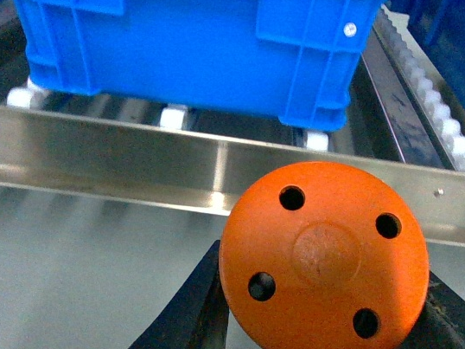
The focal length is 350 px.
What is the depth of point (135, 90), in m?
0.321
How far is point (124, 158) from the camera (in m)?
0.291
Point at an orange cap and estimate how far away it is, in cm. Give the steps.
Position in the image: (323, 264)
Edges: (219, 267), (429, 267)
Size in the image = 429 - 219 = 210 px
True size: about 4.4 cm
Depth = focal length * true size / size in the image = 350 * 4.4 / 210 = 7.3 cm
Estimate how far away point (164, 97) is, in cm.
32.6
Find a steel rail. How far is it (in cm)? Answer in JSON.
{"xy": [106, 159], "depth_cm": 29.2}
